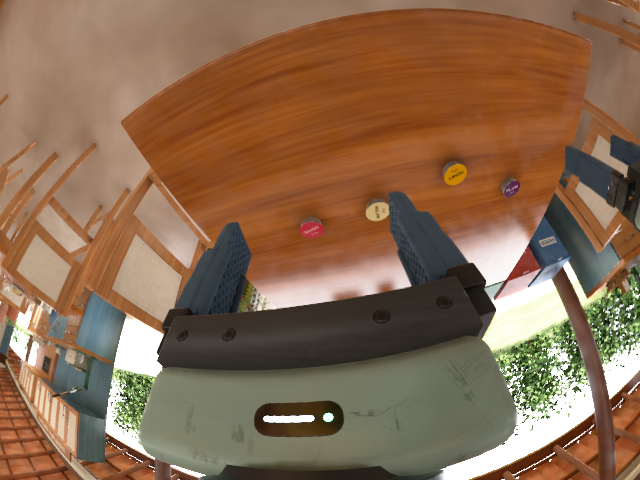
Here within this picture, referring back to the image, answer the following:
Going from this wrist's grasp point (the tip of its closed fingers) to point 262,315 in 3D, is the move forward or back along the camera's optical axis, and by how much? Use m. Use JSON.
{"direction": "back", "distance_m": 0.086}

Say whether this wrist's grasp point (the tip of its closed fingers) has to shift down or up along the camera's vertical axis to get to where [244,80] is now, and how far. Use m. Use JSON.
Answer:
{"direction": "up", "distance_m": 0.192}

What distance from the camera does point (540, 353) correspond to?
7861mm

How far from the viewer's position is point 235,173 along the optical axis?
361 millimetres

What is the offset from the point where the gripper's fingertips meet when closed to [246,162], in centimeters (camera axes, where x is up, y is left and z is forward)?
(10.9, 10.9, 19.4)

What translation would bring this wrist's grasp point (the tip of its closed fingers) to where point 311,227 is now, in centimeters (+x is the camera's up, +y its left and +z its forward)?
(1.4, 1.2, 28.8)

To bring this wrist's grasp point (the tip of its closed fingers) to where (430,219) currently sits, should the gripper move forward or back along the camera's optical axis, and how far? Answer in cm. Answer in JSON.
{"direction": "back", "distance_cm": 4.5}

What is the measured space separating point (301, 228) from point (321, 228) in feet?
0.120

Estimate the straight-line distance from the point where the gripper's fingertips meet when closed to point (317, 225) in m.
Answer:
0.285

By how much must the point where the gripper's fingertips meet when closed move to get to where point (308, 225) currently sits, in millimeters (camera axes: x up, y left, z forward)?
(17, 18, 284)

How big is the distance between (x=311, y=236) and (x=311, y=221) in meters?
0.039

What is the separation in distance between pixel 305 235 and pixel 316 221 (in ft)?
0.128

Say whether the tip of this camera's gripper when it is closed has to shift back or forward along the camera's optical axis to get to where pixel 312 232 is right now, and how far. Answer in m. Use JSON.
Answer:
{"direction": "forward", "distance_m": 0.298}

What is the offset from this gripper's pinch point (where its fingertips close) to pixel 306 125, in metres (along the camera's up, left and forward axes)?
(0.148, 0.015, 0.156)

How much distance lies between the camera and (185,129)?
0.291 m

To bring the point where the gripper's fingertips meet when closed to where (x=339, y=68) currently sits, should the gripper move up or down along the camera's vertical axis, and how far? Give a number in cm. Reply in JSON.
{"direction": "up", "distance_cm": 20.3}

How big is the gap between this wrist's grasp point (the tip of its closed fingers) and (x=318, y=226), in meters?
0.287

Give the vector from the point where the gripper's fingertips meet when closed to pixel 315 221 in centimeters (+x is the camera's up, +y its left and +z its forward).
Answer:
(2.4, 0.5, 28.1)

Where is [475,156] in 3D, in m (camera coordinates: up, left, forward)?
(0.146, -0.271, 0.346)

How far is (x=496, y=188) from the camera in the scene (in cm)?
40.1
